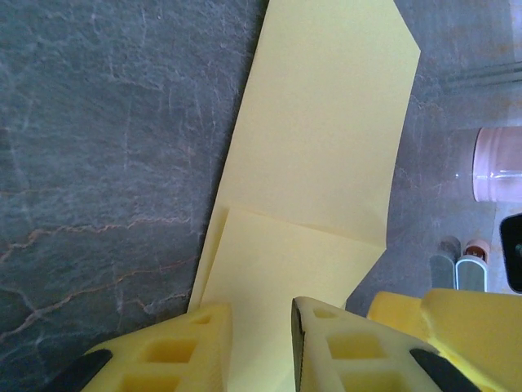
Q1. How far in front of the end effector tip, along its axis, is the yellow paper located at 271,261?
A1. 0.9 in ahead.

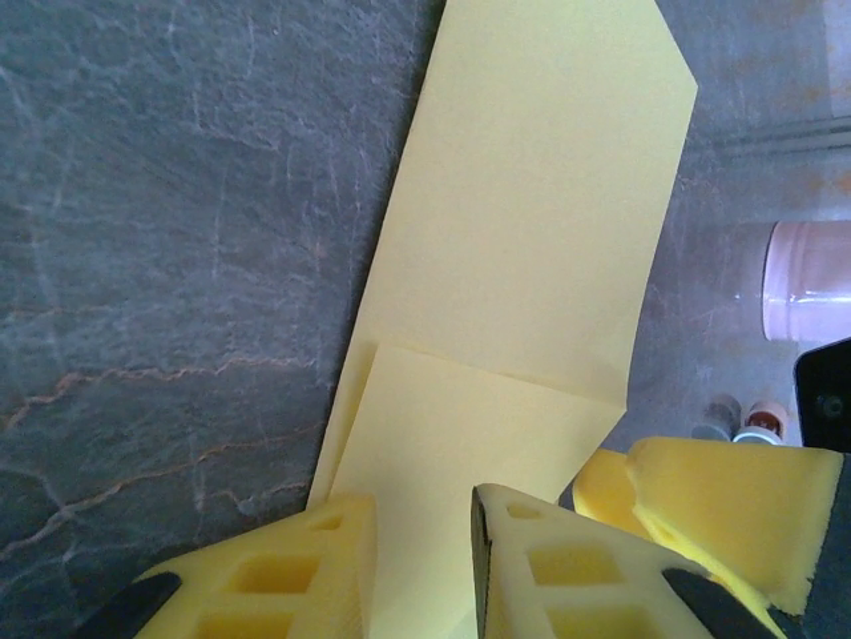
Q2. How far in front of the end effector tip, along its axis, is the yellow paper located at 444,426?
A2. 0.9 in ahead.

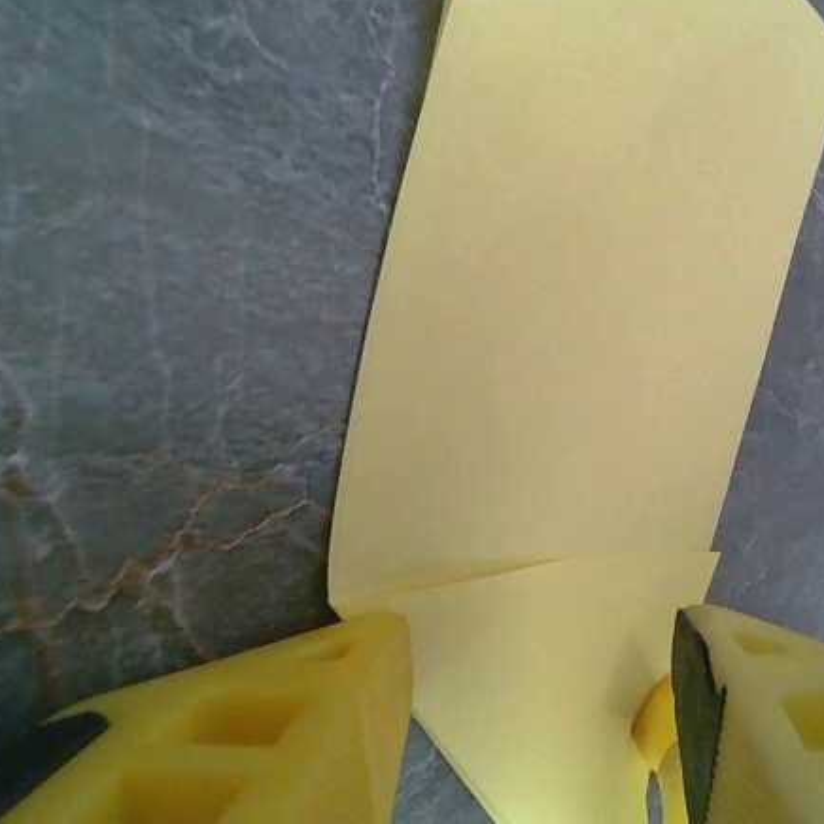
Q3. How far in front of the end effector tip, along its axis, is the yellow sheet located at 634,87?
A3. 2.1 in ahead.

